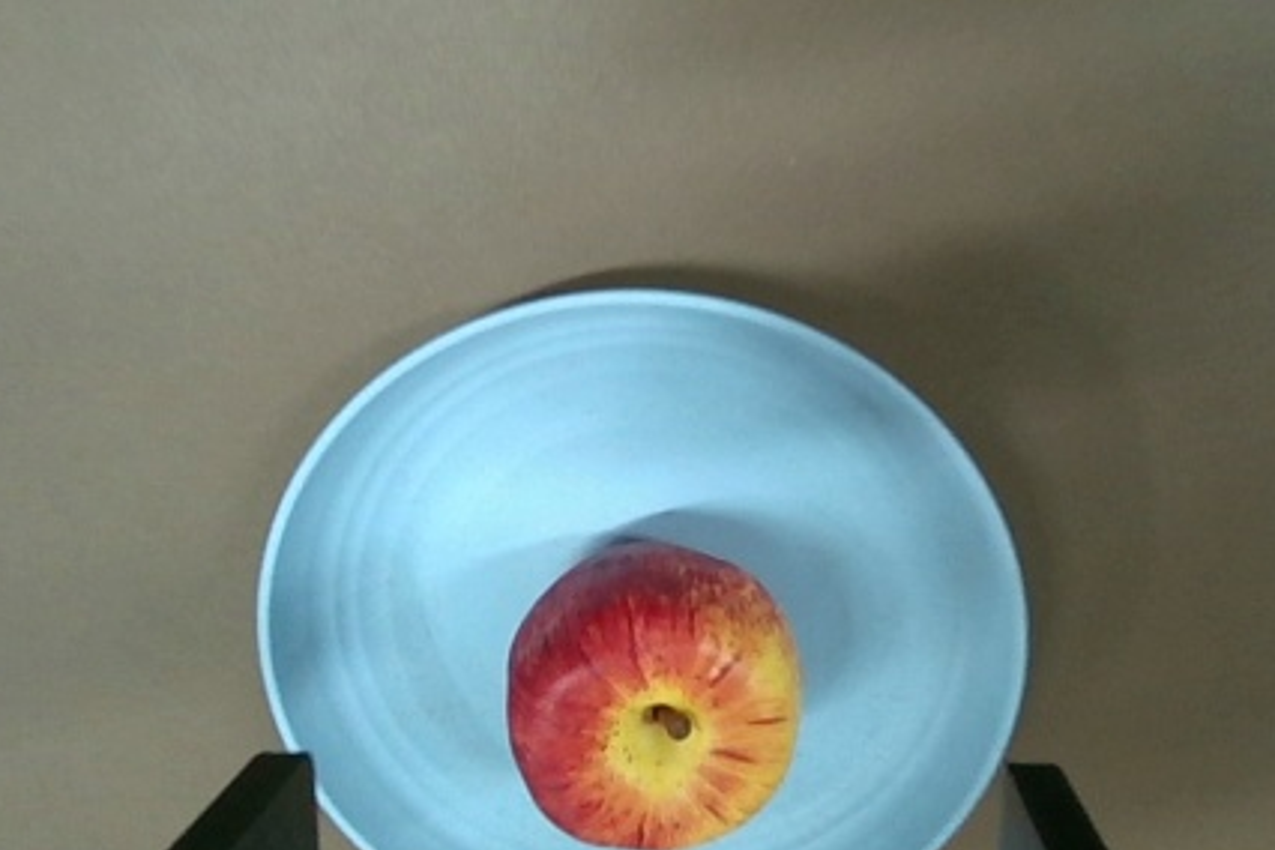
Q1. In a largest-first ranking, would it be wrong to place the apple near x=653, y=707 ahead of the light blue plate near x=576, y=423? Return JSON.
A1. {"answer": "yes"}

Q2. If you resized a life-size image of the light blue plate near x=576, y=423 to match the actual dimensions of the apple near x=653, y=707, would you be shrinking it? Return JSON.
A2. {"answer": "yes"}

